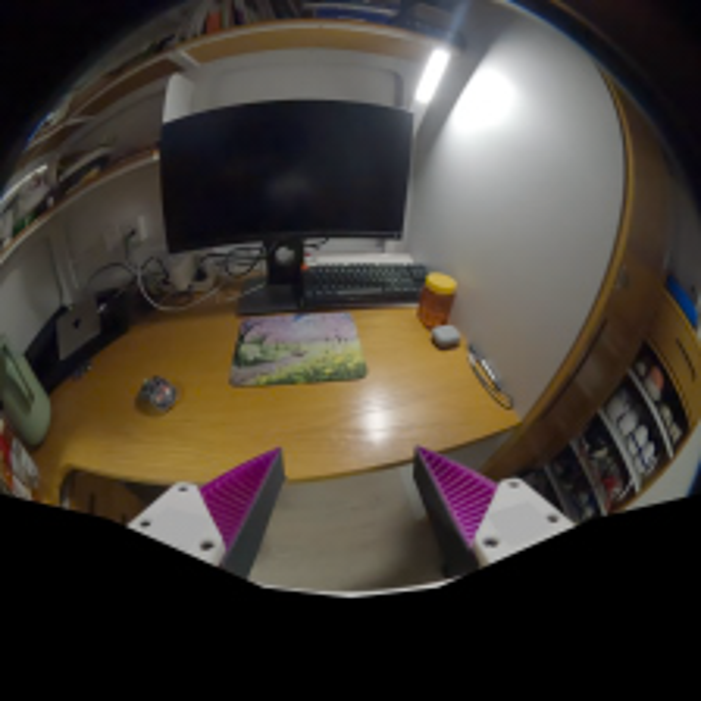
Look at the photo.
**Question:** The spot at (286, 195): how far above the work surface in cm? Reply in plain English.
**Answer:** It's 28.2 centimeters up.

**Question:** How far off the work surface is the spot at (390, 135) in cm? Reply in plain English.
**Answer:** Its height is 43.6 centimeters.

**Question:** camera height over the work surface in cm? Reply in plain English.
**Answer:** The camera is at 38.5 centimeters.

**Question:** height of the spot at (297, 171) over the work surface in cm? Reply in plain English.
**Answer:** Its height is 33.7 centimeters.

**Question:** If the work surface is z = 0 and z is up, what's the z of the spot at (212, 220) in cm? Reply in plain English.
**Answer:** It's 24.2 centimeters up.

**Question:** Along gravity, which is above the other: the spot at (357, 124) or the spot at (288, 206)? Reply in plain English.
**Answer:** The spot at (357, 124) is higher.

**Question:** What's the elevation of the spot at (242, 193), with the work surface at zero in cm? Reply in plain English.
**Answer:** It's 29.6 centimeters up.

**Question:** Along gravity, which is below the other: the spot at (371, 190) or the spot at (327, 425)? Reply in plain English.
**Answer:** It's the spot at (327, 425).

